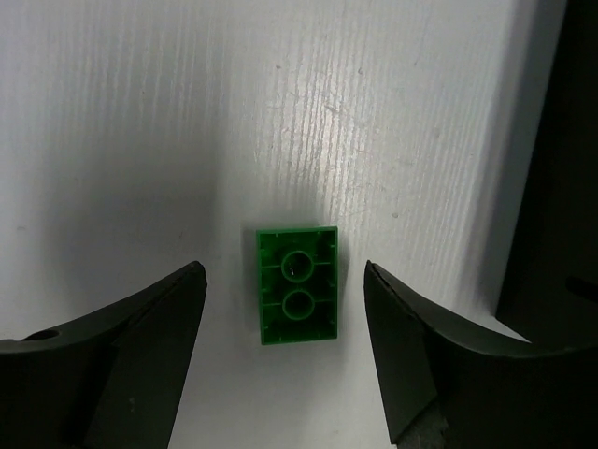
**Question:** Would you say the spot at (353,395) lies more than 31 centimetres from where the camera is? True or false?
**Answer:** False.

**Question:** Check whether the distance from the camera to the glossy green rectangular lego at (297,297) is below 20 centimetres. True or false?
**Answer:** True.

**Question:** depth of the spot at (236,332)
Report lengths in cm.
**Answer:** 16.9 centimetres.

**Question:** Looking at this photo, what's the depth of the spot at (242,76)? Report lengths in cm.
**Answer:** 14.8 centimetres.

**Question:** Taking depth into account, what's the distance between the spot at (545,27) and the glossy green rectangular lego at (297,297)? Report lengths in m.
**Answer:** 0.162 metres.

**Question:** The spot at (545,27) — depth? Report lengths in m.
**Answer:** 0.161 metres.

